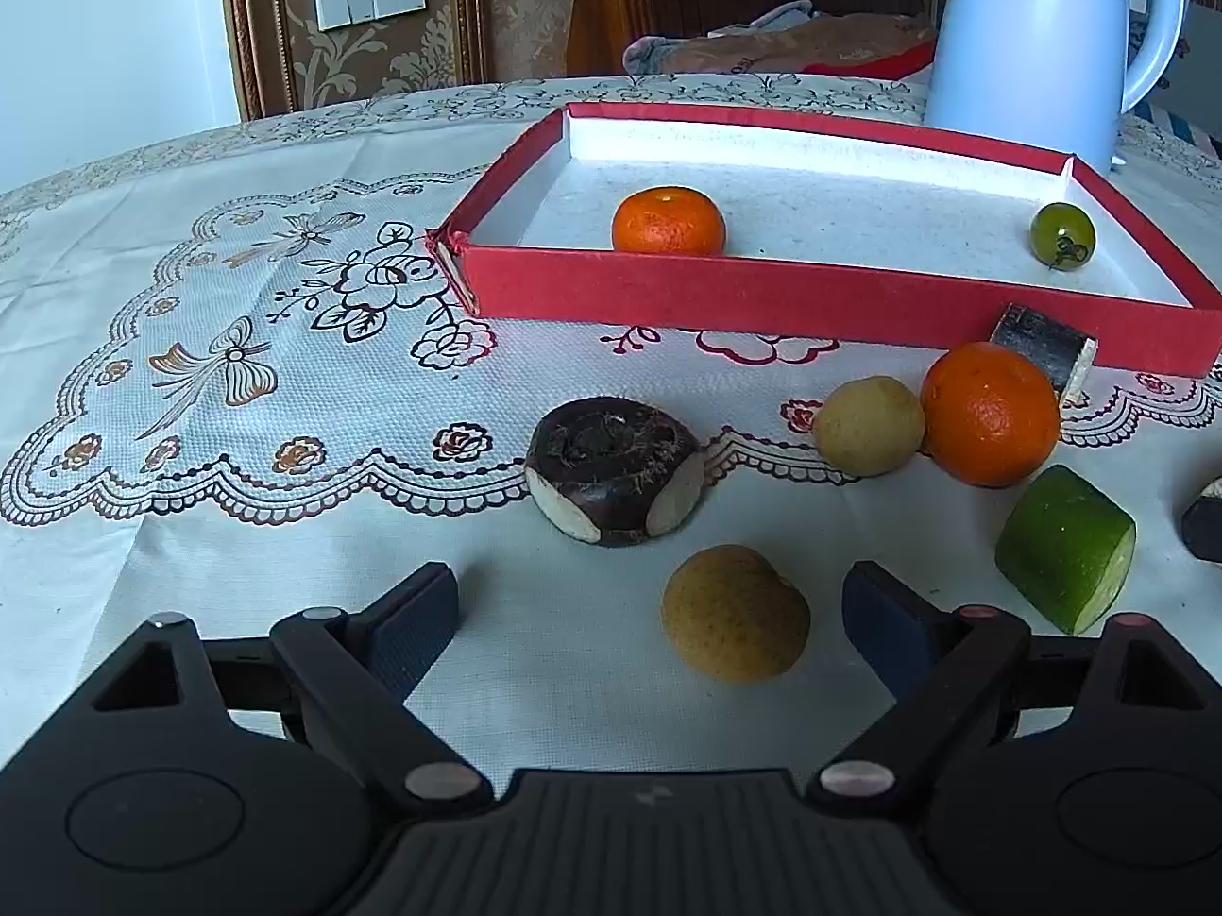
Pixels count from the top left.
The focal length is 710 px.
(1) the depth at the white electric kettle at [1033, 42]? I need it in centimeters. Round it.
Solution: About 37 cm.
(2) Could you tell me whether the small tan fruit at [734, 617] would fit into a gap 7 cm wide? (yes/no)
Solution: Yes.
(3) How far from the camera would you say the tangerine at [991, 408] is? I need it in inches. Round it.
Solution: About 7 in.
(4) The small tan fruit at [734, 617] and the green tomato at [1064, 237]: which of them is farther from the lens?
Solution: The green tomato.
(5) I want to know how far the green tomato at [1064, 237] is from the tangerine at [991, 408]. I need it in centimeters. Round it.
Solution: About 17 cm.
